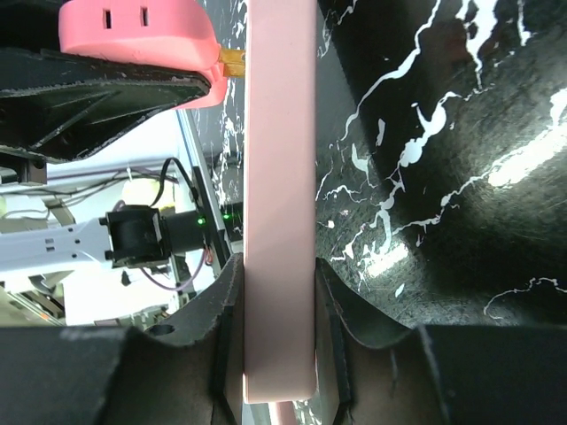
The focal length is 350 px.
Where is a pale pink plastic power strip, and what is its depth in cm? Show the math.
Position in the image: (280, 37)
Opposite edges: (244, 201), (314, 201)
Size in the image = 314 − 244 = 70 px
Real size ≈ 2.5 cm
Depth = focal length × real size ÷ size in the image = 350 × 2.5 ÷ 70 = 12.5 cm
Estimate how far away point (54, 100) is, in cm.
13.8
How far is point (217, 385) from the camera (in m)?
0.07
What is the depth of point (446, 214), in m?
0.12
